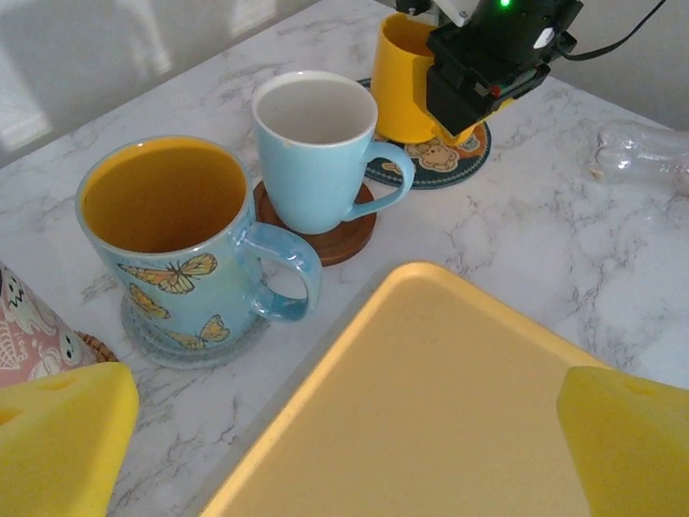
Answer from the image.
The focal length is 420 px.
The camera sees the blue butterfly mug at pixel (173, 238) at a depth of 28.5 cm.
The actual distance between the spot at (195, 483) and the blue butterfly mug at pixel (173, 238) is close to 15.3 cm.
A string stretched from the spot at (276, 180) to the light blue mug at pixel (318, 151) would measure 4.9 cm.
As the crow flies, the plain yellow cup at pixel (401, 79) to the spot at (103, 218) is 26.2 cm.
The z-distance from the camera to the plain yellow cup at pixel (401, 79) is 36.2 cm.
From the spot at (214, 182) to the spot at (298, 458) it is 17.3 cm.
